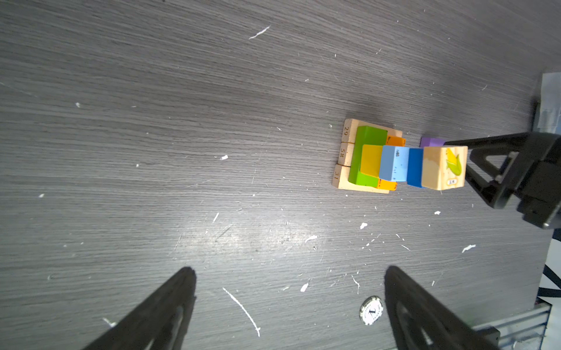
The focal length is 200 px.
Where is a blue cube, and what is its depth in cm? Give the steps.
Pixel: (414, 166)
Edges: (414, 148), (415, 186)
Size in the image = sqrt((415 - 414)^2 + (186 - 148)^2) = 38 px
Actual size ≈ 3.1 cm
Depth = focal length * actual size / size in the image = 200 * 3.1 / 38 = 16.3 cm
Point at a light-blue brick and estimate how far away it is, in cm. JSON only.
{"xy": [394, 163], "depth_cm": 16.7}
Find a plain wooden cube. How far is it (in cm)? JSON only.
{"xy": [444, 166], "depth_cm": 14.5}
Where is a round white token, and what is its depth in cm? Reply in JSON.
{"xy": [370, 311], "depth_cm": 28.0}
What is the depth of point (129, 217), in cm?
17.5
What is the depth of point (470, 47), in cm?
27.7
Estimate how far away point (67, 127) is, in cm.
15.3
